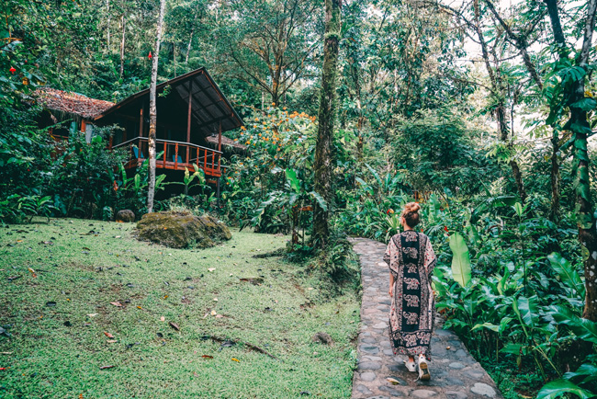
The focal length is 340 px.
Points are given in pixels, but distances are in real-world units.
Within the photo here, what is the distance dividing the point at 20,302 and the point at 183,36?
2366 centimetres

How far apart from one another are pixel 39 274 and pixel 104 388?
2255 mm

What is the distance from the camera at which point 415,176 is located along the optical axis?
11.1 meters

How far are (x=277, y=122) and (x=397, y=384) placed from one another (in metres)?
6.58

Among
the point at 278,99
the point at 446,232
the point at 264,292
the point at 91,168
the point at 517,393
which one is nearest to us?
the point at 517,393

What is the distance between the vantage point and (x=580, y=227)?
2221 mm

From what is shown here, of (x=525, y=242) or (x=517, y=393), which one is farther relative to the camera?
(x=525, y=242)

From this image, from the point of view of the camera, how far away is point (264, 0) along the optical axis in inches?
690

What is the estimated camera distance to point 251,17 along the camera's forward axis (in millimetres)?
17041

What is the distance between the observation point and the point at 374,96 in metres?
11.0

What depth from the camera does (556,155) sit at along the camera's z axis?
457 centimetres

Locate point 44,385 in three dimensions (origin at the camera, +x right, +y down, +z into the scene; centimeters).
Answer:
(-161, 118, 216)

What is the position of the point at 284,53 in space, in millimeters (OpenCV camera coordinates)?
(-814, -8376, 19248)

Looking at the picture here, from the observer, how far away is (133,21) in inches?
373

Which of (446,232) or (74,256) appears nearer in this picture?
(74,256)

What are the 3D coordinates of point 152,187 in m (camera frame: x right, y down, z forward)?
(-4.29, -0.37, 9.95)

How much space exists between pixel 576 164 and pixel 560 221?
3.70 meters

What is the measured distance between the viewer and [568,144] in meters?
2.27

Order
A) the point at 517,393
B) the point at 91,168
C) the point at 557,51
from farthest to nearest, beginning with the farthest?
the point at 91,168
the point at 517,393
the point at 557,51

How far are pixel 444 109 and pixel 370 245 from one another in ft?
15.3

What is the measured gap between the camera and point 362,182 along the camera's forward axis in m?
7.79

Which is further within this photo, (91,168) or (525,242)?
(91,168)

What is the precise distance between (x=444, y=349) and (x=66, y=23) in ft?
22.7
